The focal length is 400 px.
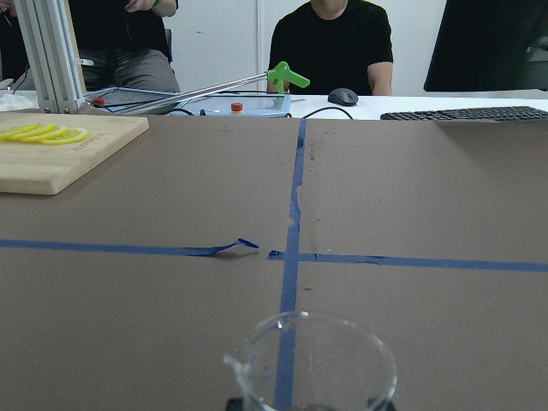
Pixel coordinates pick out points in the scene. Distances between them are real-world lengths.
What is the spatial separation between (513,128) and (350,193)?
14.99 inches

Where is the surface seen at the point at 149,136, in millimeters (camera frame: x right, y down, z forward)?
(-179, -96, 565)

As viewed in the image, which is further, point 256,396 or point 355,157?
point 355,157

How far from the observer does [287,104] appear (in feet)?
3.465

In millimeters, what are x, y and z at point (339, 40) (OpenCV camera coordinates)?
(244, -620, 1501)

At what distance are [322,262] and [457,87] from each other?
0.541 m

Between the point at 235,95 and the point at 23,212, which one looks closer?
the point at 23,212

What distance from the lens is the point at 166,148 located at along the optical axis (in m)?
0.521

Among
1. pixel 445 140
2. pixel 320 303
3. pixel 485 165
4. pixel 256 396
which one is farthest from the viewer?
pixel 445 140

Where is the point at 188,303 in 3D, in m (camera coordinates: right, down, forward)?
(-0.055, 0.064, 0.255)

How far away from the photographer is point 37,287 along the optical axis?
268 mm

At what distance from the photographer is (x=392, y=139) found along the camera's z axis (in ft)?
1.858

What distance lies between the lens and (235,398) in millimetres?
194

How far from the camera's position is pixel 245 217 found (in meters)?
0.356

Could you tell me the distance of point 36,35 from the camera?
0.599 meters

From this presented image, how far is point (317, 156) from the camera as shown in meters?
0.499

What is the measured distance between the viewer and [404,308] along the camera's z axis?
9.90 inches

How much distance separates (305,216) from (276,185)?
7.3 cm

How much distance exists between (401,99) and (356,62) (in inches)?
13.24

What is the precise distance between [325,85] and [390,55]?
0.264 m

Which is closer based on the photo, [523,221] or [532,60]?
[523,221]

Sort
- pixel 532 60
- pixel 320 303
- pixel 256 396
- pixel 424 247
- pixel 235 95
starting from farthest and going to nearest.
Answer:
pixel 235 95 > pixel 532 60 > pixel 424 247 > pixel 320 303 > pixel 256 396

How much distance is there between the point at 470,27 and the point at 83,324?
0.684 metres
